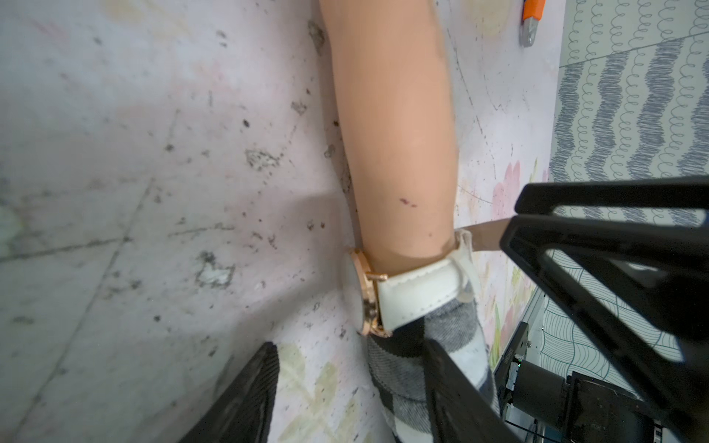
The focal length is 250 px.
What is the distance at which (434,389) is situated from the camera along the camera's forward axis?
8.2 centimetres

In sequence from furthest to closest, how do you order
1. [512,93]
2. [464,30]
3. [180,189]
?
[512,93] > [464,30] > [180,189]

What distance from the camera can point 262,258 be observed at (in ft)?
0.292

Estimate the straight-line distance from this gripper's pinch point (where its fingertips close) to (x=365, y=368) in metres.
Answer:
0.052

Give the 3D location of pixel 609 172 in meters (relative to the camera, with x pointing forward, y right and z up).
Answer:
(0.473, 0.495, 0.079)

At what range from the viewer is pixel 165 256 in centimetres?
6.9

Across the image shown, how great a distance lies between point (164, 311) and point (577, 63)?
69.4cm

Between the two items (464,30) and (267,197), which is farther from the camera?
(464,30)

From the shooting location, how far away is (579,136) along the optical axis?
0.488 metres

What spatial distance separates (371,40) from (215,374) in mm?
111

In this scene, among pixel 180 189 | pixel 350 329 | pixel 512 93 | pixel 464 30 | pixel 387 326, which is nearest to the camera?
pixel 180 189

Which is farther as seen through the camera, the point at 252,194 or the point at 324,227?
the point at 324,227

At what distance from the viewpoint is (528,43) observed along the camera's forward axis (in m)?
0.259

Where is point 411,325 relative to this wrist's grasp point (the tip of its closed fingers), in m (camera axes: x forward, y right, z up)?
(0.000, 0.024, 0.011)

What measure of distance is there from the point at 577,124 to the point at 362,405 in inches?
24.54

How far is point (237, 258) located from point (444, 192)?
7.6 centimetres

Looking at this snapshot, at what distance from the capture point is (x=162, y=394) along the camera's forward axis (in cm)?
7.2

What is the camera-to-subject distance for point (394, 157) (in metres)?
0.083

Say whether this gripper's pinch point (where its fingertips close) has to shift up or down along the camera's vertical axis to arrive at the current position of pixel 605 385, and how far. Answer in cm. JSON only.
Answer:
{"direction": "down", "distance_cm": 13.0}

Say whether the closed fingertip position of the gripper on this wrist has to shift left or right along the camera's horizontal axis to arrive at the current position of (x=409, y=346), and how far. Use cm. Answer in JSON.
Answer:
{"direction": "right", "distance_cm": 2.3}

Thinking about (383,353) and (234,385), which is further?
(383,353)

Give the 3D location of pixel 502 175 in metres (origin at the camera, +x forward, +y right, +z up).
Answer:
(0.268, 0.164, 0.041)

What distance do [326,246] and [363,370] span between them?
0.249ft

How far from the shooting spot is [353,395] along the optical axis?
0.134 m

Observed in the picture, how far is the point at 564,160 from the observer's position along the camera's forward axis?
1.684ft

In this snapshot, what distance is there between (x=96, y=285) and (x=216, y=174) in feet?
0.125

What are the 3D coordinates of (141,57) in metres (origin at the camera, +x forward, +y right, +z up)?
(0.061, -0.051, 0.037)
